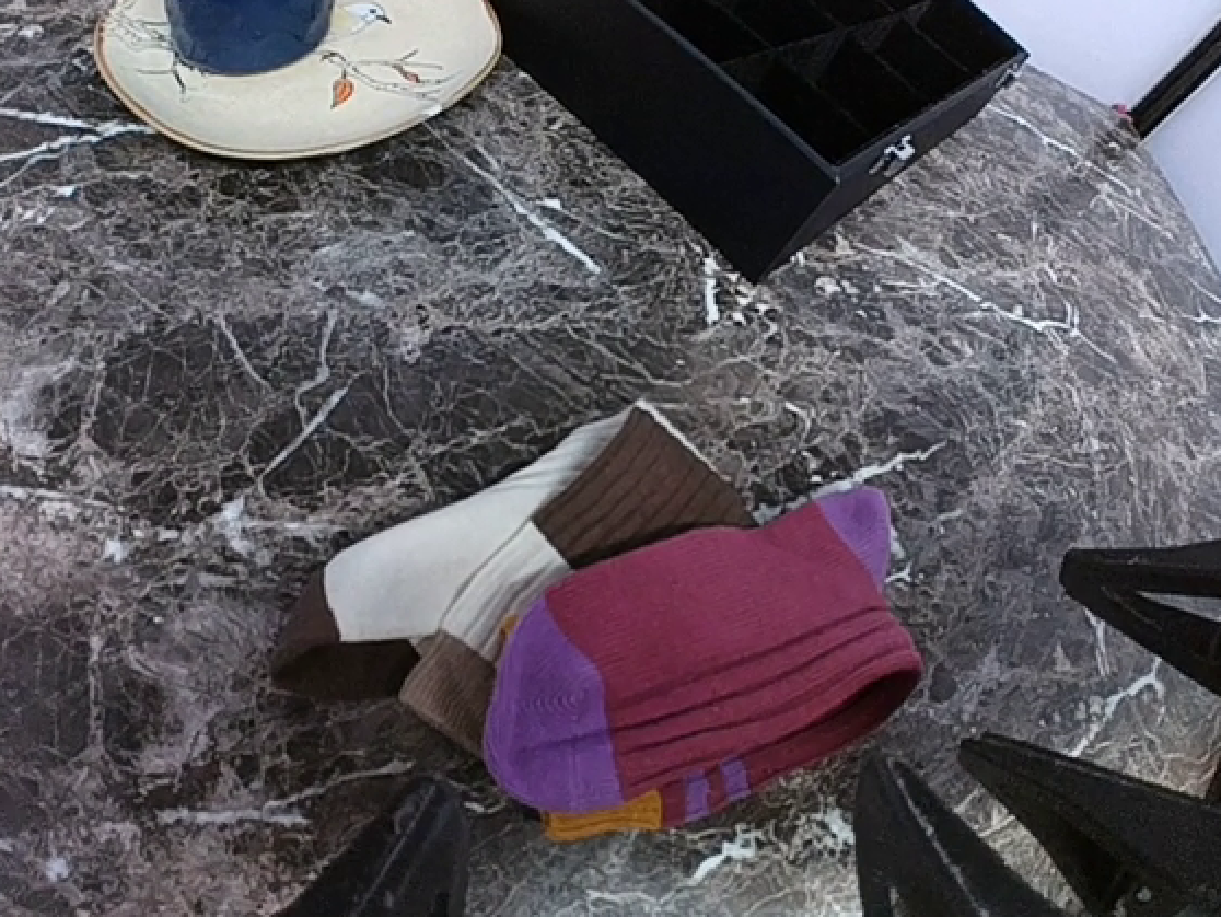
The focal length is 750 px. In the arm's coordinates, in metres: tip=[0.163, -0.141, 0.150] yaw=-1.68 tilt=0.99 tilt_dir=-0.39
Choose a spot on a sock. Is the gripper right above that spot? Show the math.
Sock: pixel (703, 664)
Where the gripper would land: (496, 798)
Error right in the image ~ 0.064 m
Error up in the image ~ 0.042 m
Image right, in the arm's axes = (cos(yaw), sin(yaw)) = (cos(-1.68), sin(-1.68)) = (-0.109, -0.994)
Image up, in the arm's axes = (-sin(yaw), cos(yaw)) = (0.994, -0.109)
Move = error right * image right + error up * image up = 0.064 * (-0.109, -0.994) + 0.042 * (0.994, -0.109) = (0.035, -0.068) m
Target = tip + move = (0.163, -0.141) + (0.035, -0.068) = (0.198, -0.209) m
Distance to move = sqrt(0.035**2 + (-0.068)**2) = 0.076 m
Lined up (within 0.02 m)? 0.076 >= 0.02, so no
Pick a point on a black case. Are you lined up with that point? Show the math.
Black case: pixel (786, 57)
Where the gripper would land: (496, 798)
Error right in the image ~ 0.121 m
Error up in the image ~ 0.350 m
Image right, in the arm's axes = (cos(yaw), sin(yaw)) = (cos(-1.68), sin(-1.68)) = (-0.109, -0.994)
Image up, in the arm's axes = (-sin(yaw), cos(yaw)) = (0.994, -0.109)
Move = error right * image right + error up * image up = 0.121 * (-0.109, -0.994) + 0.350 * (0.994, -0.109) = (0.335, -0.158) m
Target = tip + move = (0.163, -0.141) + (0.335, -0.158) = (0.498, -0.299) m
Distance to move = sqrt(0.335**2 + (-0.158)**2) = 0.370 m
Lined up (within 0.02 m)? 0.370 >= 0.02, so no
